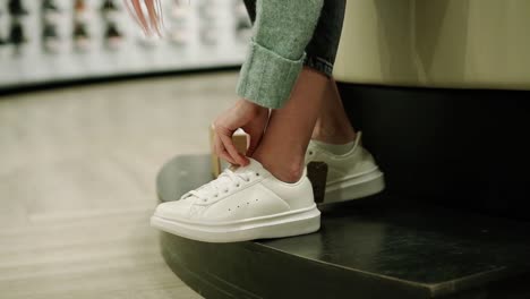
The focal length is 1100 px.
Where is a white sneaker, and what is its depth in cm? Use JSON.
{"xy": [241, 208], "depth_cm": 177.1}
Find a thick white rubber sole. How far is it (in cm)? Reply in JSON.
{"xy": [244, 228], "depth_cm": 176.9}
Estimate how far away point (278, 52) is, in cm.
169.7
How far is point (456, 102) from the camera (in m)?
1.968
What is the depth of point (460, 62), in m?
1.862
